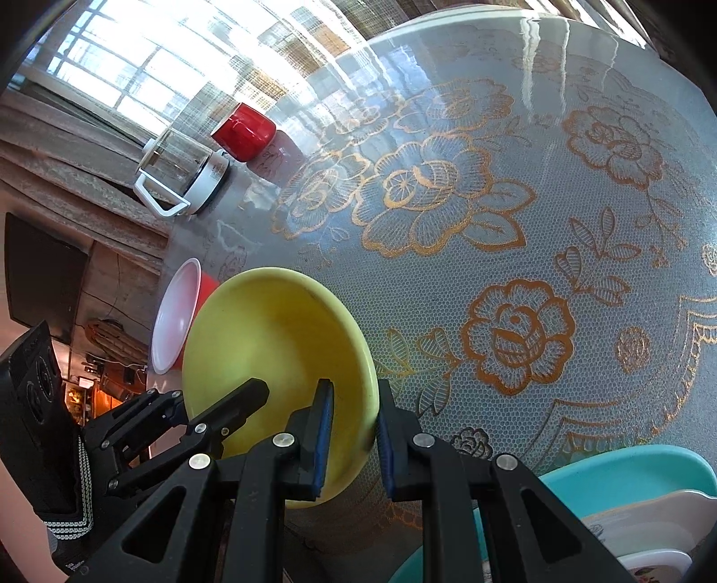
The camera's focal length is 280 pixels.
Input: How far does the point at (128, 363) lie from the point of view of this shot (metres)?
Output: 1.414
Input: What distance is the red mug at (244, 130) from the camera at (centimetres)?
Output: 33.0
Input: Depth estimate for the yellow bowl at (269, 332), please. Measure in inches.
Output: 6.4
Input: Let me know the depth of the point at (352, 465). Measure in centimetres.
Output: 10.1
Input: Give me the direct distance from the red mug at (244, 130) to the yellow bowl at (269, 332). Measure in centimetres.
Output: 35.4
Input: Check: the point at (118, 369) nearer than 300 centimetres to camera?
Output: yes
